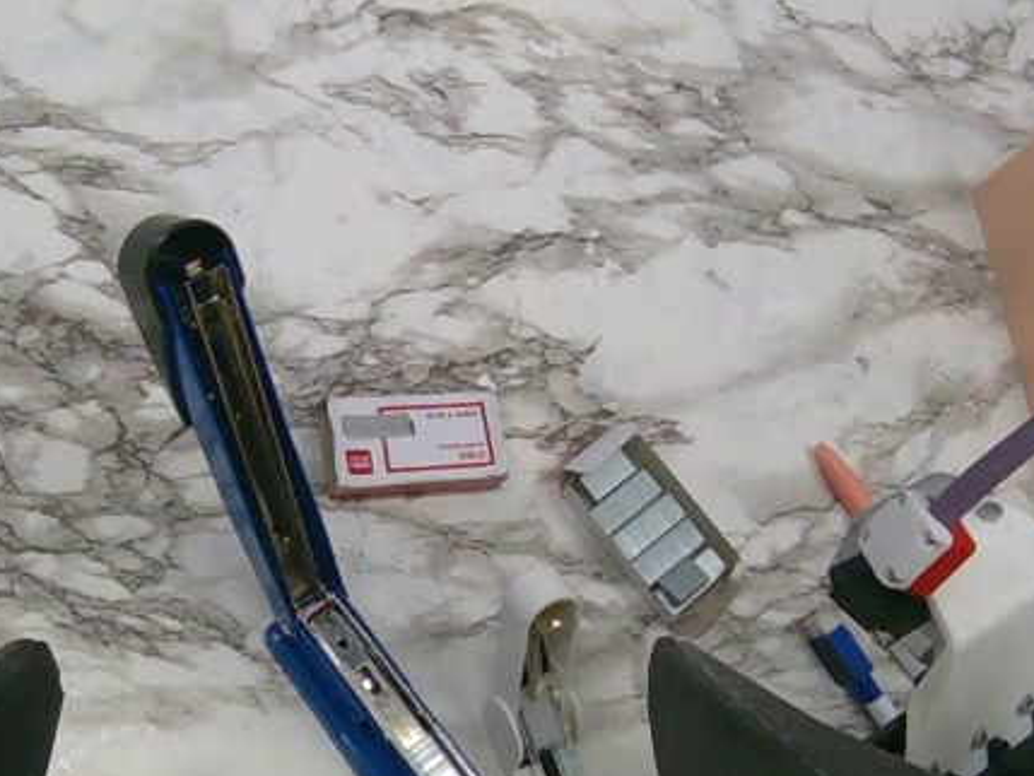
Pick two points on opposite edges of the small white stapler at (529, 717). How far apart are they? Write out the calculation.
Real size ≈ 3.3 cm
Endpoints: (485, 722), (576, 712)
Size in the image = √((576 - 485)² + (722 - 712)²) = 92 px
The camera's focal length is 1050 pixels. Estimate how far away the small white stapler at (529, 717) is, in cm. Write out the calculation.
Distance = focal length · real size / size in the image = 1050 · 3.3 / 92 = 37.7 cm
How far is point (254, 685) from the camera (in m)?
0.37
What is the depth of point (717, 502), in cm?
43.9
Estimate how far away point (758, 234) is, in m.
0.49
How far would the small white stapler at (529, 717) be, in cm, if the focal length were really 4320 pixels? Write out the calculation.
Distance = focal length · real size / size in the image = 4320 · 3.3 / 92 = 155.0 cm
